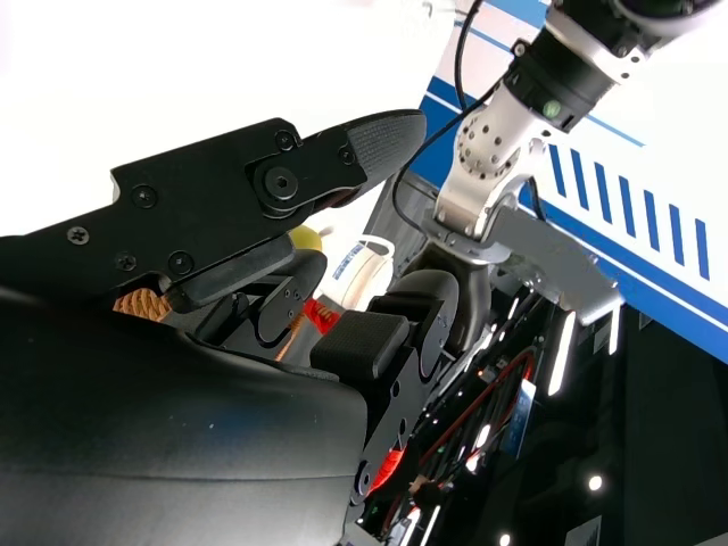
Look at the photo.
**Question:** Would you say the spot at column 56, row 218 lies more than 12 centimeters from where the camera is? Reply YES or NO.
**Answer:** YES

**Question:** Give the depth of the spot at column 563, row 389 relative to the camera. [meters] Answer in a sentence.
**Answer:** In this image, the depth of the spot at column 563, row 389 is roughly 4.301 meters.

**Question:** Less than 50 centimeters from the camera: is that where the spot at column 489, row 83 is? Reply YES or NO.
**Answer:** NO

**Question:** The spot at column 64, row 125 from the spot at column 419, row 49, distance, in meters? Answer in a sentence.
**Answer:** Measured in 3D, the distance from the spot at column 64, row 125 to the spot at column 419, row 49 is 0.478 meters.

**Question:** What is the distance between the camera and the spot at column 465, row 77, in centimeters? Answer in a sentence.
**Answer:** Along the camera's viewing axis, the spot at column 465, row 77 is 118.8 centimeters out.

